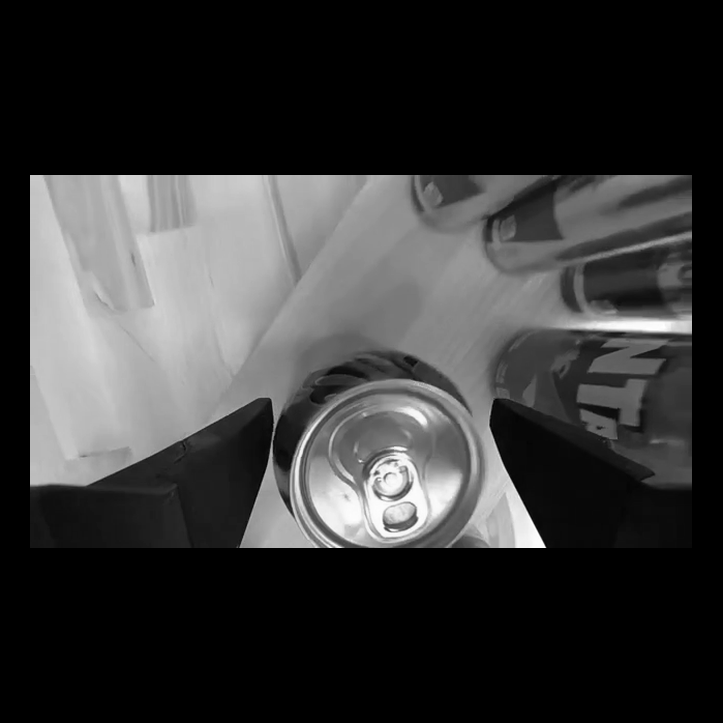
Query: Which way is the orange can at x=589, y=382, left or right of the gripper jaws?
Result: right
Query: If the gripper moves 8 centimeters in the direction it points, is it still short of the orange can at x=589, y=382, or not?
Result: no
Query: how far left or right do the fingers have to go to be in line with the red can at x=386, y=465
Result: left by 0.3 centimeters
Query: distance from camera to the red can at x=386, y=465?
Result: 8.8 centimeters
